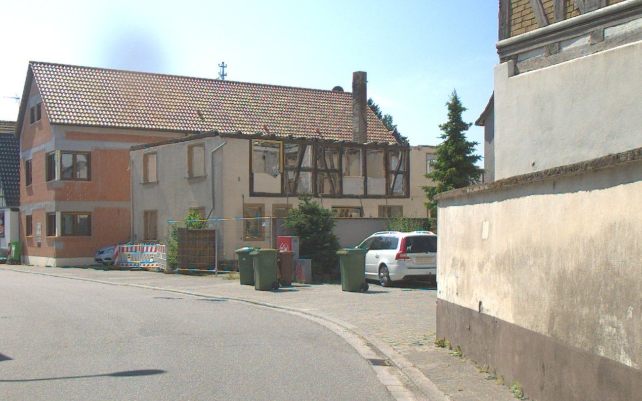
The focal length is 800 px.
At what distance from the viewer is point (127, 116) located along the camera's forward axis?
4261 cm

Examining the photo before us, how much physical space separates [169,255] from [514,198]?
1016 inches

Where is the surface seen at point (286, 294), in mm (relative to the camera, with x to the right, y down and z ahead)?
(-874, 2286, 20276)

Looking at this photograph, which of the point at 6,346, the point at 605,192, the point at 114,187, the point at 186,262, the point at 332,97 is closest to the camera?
the point at 605,192

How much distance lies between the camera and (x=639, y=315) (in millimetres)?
5281

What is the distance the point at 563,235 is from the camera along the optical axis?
22.0ft

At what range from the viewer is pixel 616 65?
9476mm

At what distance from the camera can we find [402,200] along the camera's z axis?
37939 mm

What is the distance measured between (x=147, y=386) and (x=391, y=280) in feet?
49.7

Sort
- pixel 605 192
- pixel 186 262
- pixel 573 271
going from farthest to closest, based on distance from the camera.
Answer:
pixel 186 262 > pixel 573 271 > pixel 605 192

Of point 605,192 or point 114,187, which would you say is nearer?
point 605,192

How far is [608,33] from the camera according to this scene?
31.8 feet

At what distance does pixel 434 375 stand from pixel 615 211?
3.42 metres

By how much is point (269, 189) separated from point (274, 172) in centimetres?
398

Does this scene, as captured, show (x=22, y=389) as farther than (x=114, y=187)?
No

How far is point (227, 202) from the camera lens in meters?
31.8

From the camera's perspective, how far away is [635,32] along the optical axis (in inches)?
367

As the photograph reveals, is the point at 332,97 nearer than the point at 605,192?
No

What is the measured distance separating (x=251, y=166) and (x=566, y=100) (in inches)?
907

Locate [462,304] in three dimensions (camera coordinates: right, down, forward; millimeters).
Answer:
(1723, 1209, 9779)

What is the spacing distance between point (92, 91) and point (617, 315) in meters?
40.9

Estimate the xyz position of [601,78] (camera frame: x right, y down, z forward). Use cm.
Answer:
(331, -137, 968)

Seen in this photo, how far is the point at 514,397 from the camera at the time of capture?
290 inches
